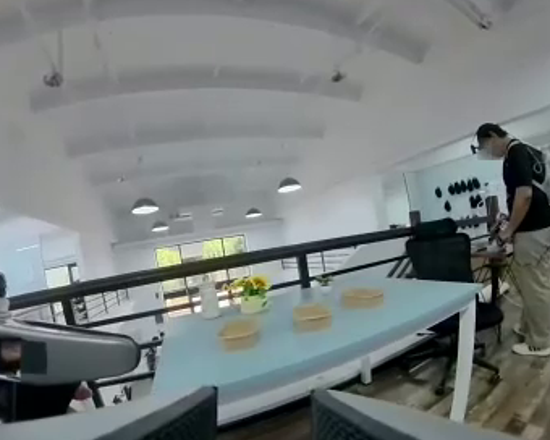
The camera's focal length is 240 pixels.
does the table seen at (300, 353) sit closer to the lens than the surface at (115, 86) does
Yes.
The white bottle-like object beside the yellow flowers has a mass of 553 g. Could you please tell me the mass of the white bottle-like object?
It is 553 g.
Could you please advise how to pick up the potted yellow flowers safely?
Please grip the pot gently and keep it upright, without squeezing the flowers or leaves.
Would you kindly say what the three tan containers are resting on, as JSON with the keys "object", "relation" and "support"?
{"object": "three tan containers", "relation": "on", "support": "light blue table"}
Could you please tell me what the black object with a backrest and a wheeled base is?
It is a black office chair.
